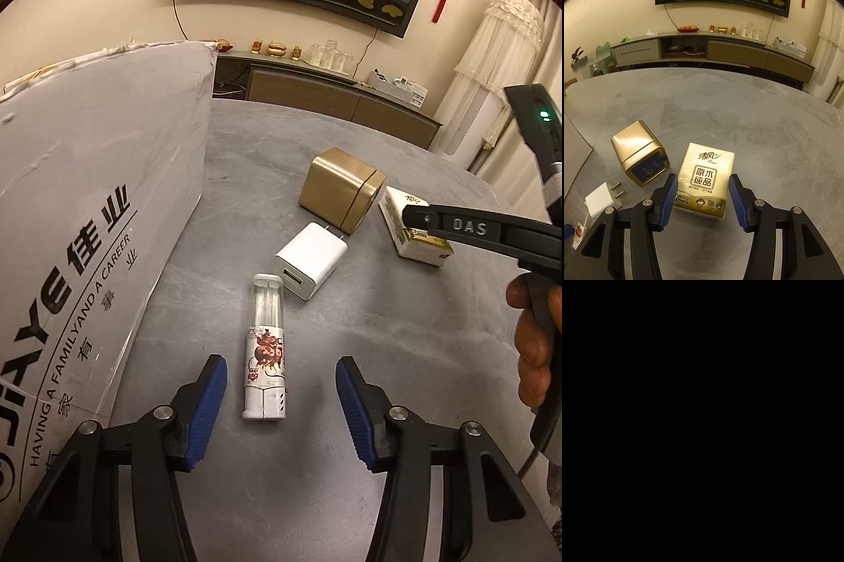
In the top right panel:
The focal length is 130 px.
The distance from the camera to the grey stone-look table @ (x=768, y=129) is 207 mm.
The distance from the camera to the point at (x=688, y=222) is 121 mm.
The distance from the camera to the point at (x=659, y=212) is 68 mm.
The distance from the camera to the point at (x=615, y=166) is 154 mm.
